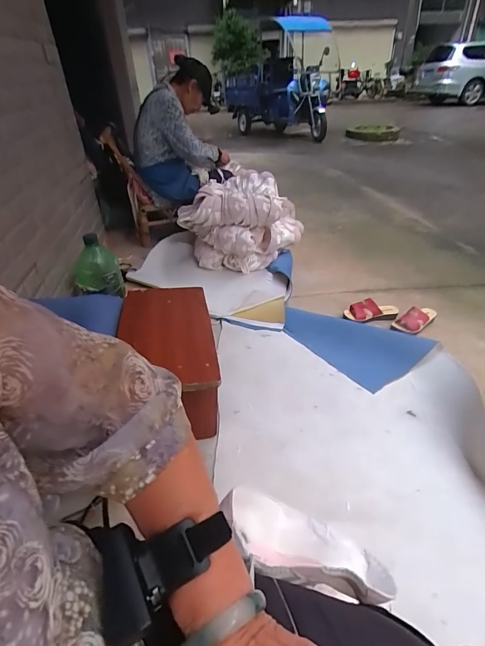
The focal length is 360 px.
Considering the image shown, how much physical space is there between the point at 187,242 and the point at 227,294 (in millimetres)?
491

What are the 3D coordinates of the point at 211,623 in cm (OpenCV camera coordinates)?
(-2.1, 20.1, 24.1)

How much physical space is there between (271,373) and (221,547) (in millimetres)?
949

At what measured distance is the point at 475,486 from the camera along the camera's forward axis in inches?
33.58

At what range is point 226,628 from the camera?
239 millimetres

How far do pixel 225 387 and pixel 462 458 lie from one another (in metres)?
0.66

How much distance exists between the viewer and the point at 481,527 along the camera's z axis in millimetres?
781

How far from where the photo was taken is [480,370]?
1.24 metres

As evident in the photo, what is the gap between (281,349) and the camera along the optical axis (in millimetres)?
1310

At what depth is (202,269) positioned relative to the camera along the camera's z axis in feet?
5.70

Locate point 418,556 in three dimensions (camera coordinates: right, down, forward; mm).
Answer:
(358, 475, 732)

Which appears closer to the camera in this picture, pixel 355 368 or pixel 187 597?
pixel 187 597

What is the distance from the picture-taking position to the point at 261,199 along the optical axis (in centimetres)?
154.8

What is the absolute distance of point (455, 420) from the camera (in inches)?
37.71

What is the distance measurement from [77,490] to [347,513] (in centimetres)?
69.5

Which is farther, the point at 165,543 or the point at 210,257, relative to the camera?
the point at 210,257

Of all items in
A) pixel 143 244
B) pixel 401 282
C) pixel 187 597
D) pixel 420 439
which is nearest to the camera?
pixel 187 597

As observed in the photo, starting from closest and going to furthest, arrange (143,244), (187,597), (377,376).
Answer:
1. (187,597)
2. (377,376)
3. (143,244)

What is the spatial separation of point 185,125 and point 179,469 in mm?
1720

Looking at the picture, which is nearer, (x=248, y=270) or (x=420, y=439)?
(x=420, y=439)

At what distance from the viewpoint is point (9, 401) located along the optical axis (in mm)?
221

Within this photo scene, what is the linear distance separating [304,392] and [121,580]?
2.889 feet

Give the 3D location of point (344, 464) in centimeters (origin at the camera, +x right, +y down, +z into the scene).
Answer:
(24.8, 34.5, 87.9)
